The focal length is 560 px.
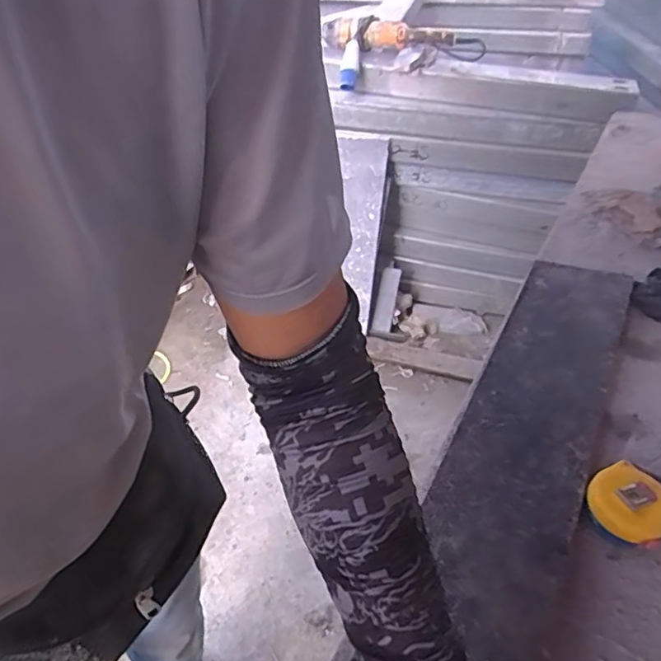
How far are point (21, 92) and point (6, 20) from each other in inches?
0.73

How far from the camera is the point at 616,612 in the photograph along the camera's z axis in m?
0.483

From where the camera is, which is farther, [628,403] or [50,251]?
[628,403]

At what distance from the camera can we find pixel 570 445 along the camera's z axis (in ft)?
1.935

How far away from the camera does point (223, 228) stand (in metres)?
0.246

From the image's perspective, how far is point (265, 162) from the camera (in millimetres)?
232

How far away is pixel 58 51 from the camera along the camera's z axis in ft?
0.540

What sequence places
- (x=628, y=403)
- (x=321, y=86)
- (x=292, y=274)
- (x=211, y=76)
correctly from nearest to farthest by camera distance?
(x=211, y=76)
(x=321, y=86)
(x=292, y=274)
(x=628, y=403)

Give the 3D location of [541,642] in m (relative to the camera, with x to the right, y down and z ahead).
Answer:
(0.171, 0.254, 0.450)

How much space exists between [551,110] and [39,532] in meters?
1.695

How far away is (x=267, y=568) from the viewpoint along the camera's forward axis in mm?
1344

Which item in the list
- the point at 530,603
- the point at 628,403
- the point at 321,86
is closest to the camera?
the point at 321,86

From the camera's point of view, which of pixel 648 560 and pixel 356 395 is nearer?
pixel 356 395

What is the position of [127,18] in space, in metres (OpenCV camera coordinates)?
(-0.062, -0.095, 0.171)

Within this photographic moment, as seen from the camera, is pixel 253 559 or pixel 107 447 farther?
pixel 253 559

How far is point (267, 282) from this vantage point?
0.268 m

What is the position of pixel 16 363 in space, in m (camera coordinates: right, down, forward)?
(-0.124, 0.013, 0.216)

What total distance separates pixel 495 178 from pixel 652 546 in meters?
1.353

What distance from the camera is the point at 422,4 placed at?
254.0cm

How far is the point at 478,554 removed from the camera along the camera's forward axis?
1.655 feet

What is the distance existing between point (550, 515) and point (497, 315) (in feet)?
4.942

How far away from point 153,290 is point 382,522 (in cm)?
18.1

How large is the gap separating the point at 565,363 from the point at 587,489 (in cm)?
20.9
